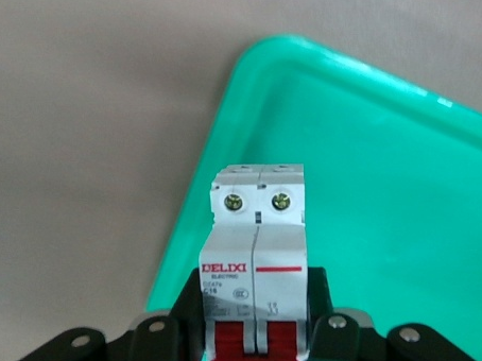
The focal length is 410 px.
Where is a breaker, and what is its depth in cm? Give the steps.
Location: (253, 257)
Edges: (200, 275), (307, 273)
Size in the image = √((307 − 200)² + (275 − 273)²) = 107 px
Actual size ≈ 3.6 cm
Distance from the camera = focal length × actual size ÷ size in the image = 410 × 3.6 ÷ 107 = 13.8 cm
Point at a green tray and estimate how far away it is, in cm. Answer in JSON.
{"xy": [455, 223], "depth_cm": 31.7}
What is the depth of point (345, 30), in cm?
28.4
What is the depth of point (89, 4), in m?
0.282
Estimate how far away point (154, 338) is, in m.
0.110
